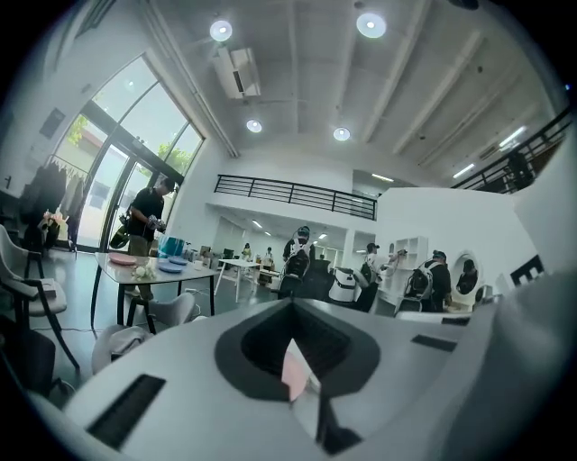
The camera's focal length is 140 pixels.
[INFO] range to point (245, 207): 4.53 metres.
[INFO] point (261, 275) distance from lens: 4.40 metres.
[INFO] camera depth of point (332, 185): 4.60 metres.
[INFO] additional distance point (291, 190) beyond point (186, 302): 4.06 metres.
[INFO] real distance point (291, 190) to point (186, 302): 4.50 metres.
